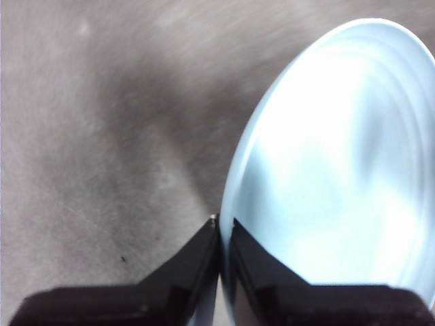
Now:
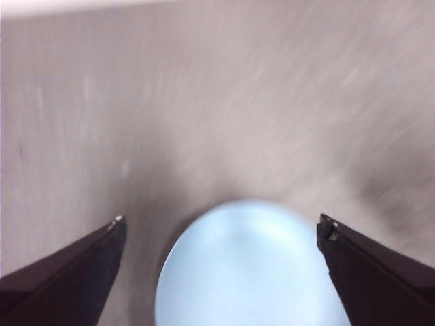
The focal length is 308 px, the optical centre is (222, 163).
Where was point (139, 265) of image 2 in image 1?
[134, 157]
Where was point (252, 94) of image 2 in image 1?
out of view
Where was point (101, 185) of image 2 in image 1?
[56, 48]
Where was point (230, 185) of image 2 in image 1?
[246, 32]
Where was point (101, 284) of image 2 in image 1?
on the gripper
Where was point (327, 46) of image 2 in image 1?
out of view
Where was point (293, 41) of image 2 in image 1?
out of view
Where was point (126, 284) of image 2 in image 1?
[120, 181]
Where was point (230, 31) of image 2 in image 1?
out of view
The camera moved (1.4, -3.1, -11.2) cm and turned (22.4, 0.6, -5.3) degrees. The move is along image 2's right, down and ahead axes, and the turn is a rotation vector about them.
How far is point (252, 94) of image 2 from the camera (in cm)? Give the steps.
Match in image 1: out of view, so can't triangulate
Depth ≈ 52.4 cm
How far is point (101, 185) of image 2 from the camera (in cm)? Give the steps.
Match in image 1: (56, 48)
Lens distortion: small
Without the rotation = (56, 48) rotated by (-22.4, -0.6, 5.3) degrees = (69, 159)
Shift in x = 69 - 101 = -32 px
Pixels from centre = 69 - 222 = -153 px
Depth = (focal length × move right - pixels from centre × move ahead) / shift = (308 × 1.4 - (-153) × (-11.2)) / (-32) = (431.2 - 1713.6) / (-32) = -1282.4 / (-32) = 40.1 cm
